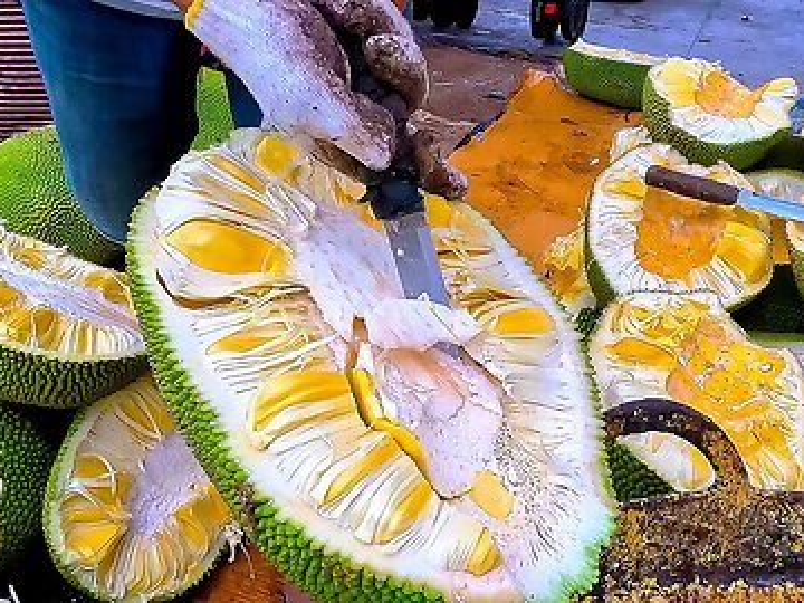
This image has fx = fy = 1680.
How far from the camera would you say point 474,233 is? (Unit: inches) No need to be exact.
62in

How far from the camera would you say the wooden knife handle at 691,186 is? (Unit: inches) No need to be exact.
77in

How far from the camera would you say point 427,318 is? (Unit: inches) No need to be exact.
55in

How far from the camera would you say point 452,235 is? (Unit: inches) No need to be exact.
61in

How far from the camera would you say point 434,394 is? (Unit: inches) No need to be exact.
55in

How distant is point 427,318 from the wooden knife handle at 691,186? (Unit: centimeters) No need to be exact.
67cm

